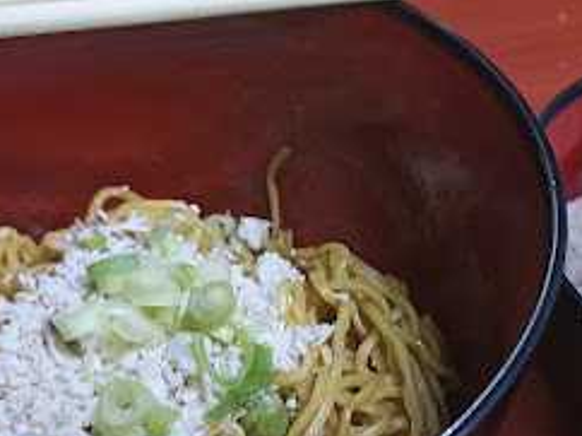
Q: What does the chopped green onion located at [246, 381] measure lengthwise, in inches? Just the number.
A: 0.7
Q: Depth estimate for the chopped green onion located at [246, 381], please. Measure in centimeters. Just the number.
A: 34.9
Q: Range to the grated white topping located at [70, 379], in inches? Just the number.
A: 13.4
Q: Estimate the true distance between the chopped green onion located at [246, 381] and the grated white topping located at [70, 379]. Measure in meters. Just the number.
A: 0.037
